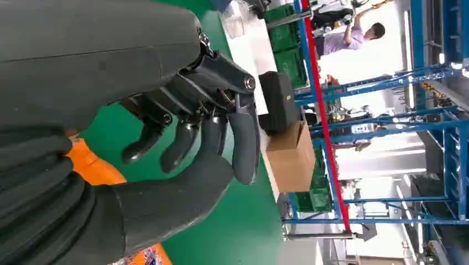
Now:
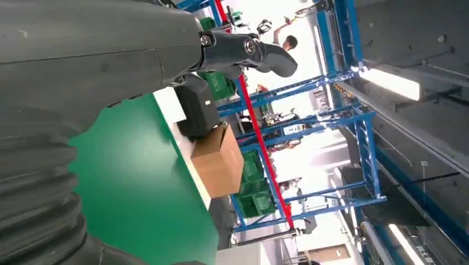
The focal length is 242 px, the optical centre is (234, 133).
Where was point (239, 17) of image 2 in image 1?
[315, 3]
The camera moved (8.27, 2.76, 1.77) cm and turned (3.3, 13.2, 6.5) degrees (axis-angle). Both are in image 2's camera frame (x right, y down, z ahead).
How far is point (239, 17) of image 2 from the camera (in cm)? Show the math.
In image 1: (315, 3)
Lens distortion: small
Without the rotation = (315, 3) rotated by (-3.3, -13.2, -6.5) degrees = (242, 21)
Shift in y = 21 - 17 = 4 px, too small to triangulate
Depth by eye ≈ 395.2 cm
